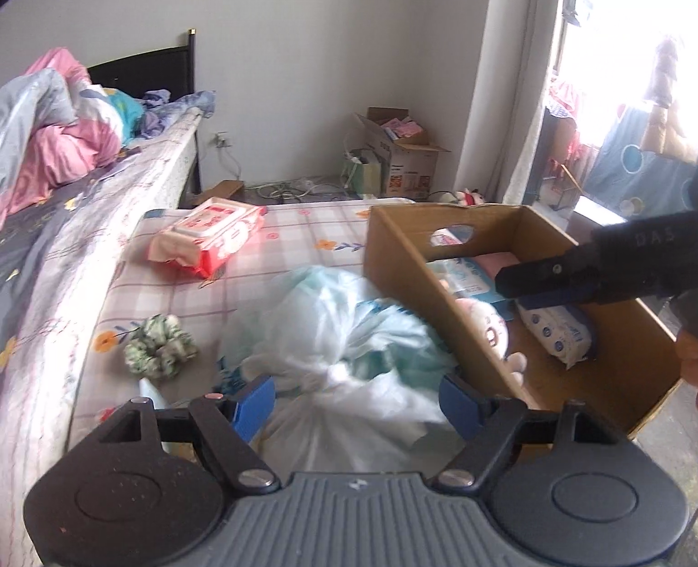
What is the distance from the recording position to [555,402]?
1.106 ft

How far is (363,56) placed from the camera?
166.2cm

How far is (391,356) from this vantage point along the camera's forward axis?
0.257m

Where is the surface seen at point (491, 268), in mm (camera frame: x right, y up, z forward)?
(227, 25, 507)

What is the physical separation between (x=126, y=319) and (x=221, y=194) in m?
1.209

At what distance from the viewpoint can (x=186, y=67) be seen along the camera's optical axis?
4.493ft

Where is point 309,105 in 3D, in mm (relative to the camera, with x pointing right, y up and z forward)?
(-236, 1042, 1773)

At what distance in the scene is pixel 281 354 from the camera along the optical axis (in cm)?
25.5

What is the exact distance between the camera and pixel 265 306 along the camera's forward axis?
308 mm

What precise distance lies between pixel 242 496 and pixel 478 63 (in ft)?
5.934

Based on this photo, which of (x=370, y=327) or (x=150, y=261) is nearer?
(x=370, y=327)

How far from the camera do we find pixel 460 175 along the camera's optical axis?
167.8cm

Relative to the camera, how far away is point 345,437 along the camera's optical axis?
8.63 inches

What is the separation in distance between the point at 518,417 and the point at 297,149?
80.90 inches

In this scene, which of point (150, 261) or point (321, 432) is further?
point (150, 261)

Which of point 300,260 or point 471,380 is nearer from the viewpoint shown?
point 471,380

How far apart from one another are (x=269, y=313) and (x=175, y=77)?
1781 mm
